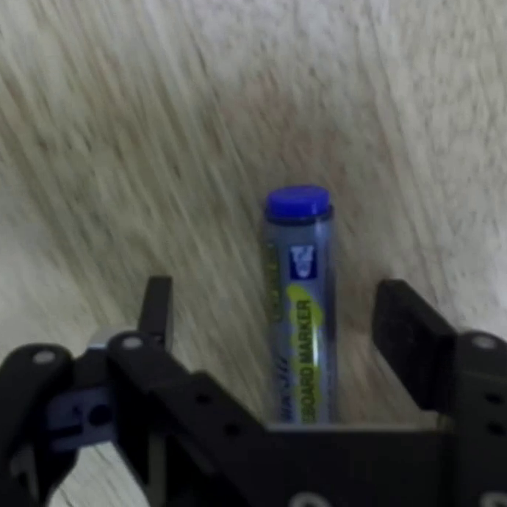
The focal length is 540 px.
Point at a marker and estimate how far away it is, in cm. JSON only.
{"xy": [300, 212], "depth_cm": 14.1}
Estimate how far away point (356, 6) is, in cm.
14.2
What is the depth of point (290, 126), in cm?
15.1
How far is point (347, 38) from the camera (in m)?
0.144
